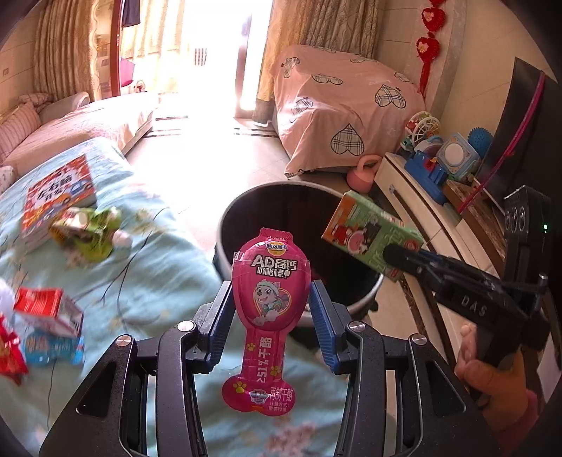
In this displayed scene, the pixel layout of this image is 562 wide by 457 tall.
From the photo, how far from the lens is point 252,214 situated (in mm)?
299

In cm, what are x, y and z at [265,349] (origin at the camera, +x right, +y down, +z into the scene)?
(-0.3, 5.7, 9.4)

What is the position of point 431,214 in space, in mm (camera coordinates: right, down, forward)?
(710, -74, 764)

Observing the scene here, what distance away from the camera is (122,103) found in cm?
113.5

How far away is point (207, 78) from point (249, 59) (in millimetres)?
1447

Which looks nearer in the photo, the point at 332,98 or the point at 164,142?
the point at 332,98

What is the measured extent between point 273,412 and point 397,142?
53.69 inches

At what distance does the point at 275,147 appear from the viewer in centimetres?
160.8

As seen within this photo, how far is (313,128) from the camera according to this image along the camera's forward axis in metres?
1.003

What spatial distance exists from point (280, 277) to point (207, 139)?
172.5cm

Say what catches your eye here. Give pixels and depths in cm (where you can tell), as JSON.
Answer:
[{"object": "blue packet", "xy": [53, 348]}, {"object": "pink cheese-stick wrapper", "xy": [270, 302], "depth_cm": 10.1}, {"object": "red wrapper", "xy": [11, 352]}, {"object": "round black bin", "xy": [246, 211], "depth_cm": 28.6}, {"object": "red-and-white box", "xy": [49, 309]}, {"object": "white cabinet", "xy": [422, 207], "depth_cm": 82.0}]

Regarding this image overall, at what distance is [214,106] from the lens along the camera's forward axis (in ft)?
7.470

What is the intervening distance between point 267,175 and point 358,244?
1167 mm

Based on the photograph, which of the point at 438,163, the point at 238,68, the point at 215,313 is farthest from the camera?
the point at 238,68

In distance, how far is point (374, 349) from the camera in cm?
6.0

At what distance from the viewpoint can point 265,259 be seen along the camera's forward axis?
4.35 inches

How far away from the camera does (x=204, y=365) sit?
6.3 cm

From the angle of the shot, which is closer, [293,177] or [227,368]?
[227,368]
